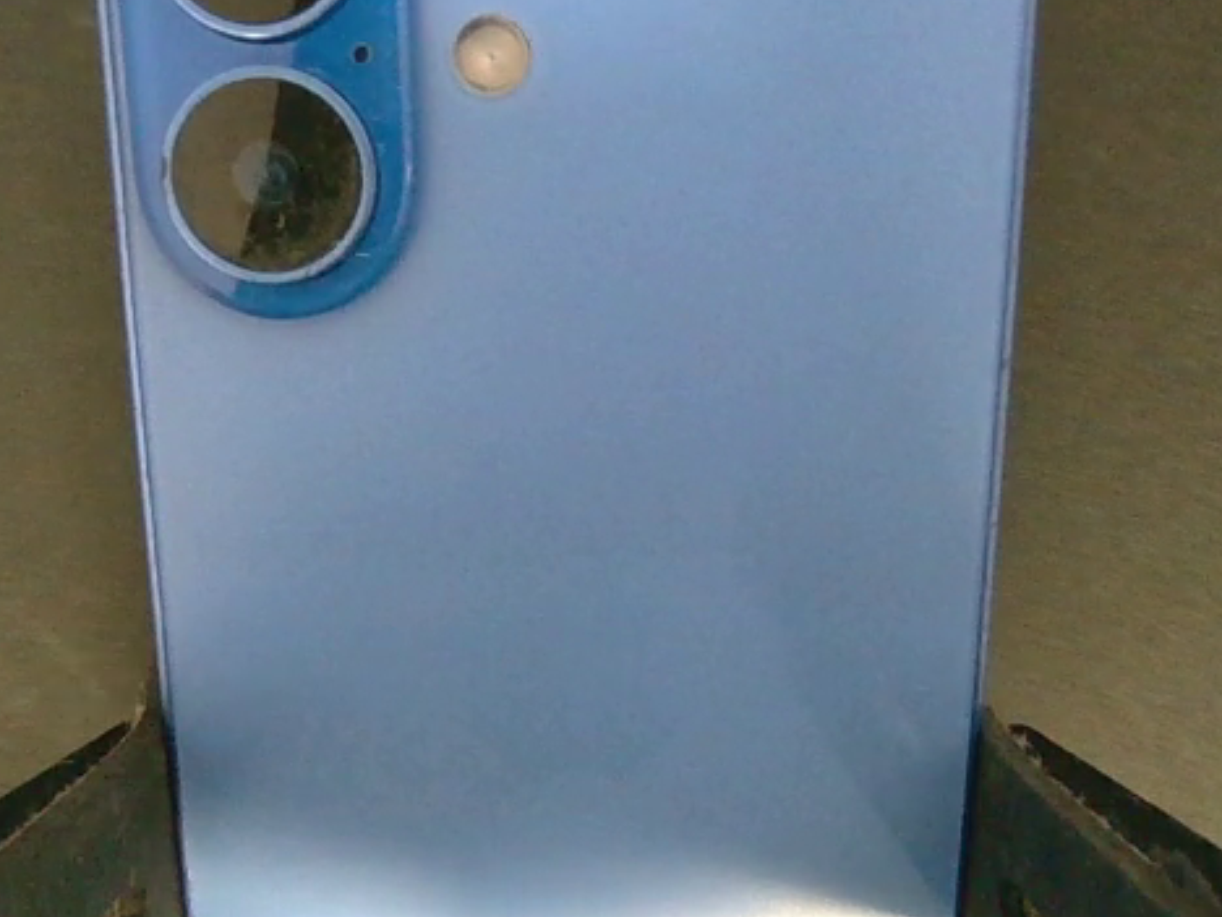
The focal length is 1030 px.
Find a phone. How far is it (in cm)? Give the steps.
Position in the image: (567, 131)
Opposite edges: (137, 418), (1001, 418)
Size in the image = 1001 - 137 = 864 px
Physical size: about 6.7 cm
Depth = focal length * physical size / size in the image = 1030 * 6.7 / 864 = 8.0 cm
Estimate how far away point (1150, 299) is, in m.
0.094
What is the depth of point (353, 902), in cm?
9.0
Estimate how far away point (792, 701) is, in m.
0.085
